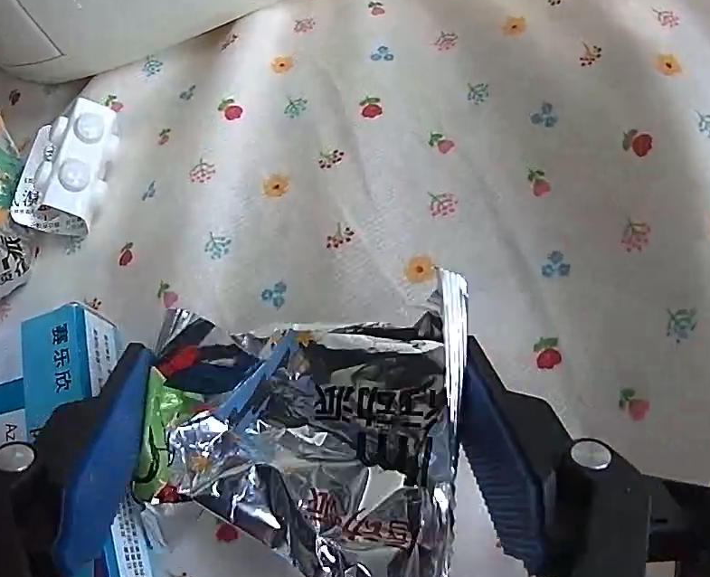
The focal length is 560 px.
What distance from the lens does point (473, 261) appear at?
0.14 m

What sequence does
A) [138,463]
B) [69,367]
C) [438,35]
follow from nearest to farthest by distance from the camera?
[138,463]
[69,367]
[438,35]

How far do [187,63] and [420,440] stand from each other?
0.15 metres

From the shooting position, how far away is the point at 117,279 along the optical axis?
0.508 ft

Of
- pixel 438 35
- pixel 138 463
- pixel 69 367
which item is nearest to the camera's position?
pixel 138 463

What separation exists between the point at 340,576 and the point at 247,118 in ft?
0.43

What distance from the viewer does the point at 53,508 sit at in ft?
0.23

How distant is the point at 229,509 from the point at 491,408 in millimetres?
53

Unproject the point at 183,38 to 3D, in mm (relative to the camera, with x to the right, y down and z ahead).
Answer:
(-60, -88, 176)

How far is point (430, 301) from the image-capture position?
0.13 m

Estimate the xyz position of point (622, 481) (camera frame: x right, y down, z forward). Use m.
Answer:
(0.040, 0.030, 0.074)

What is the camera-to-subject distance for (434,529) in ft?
0.32

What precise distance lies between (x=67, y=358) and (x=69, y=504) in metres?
0.07

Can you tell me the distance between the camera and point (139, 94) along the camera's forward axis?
0.589ft

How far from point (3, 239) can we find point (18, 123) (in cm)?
8.1

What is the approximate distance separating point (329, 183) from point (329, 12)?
0.07m

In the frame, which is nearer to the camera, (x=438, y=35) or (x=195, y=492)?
(x=195, y=492)

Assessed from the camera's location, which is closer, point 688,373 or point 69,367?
point 688,373

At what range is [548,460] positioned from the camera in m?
0.08

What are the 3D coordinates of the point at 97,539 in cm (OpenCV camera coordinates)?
(-4.0, 4.3, 7.8)

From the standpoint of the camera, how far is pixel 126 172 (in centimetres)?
16.9

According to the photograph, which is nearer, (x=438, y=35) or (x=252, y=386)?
(x=252, y=386)

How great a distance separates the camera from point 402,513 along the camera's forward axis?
0.10m
